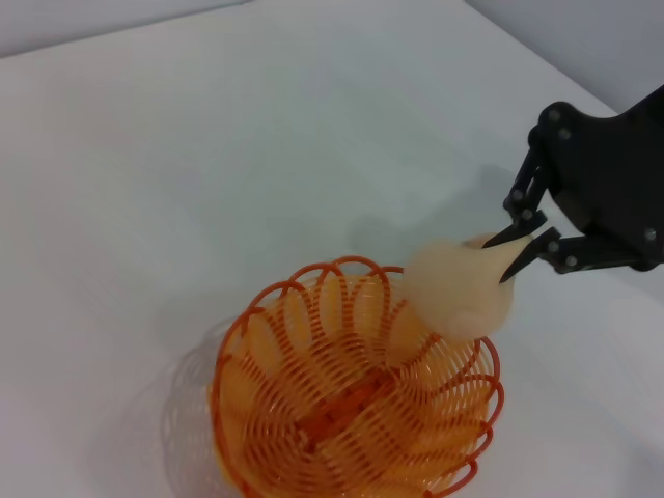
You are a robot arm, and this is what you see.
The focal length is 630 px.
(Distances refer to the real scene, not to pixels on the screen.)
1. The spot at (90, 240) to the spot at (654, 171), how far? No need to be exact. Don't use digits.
Twenty-nine centimetres
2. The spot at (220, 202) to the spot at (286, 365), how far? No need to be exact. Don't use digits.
Thirteen centimetres
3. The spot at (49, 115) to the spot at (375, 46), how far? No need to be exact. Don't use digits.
Thirty-five centimetres
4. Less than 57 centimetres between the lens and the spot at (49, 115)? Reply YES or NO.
YES
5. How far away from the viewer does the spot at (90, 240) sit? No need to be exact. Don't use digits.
Thirty-six centimetres
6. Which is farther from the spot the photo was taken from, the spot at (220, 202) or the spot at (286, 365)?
The spot at (220, 202)
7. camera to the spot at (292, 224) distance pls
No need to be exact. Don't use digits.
Forty-four centimetres
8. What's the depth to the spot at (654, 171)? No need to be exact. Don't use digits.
Twenty-six centimetres
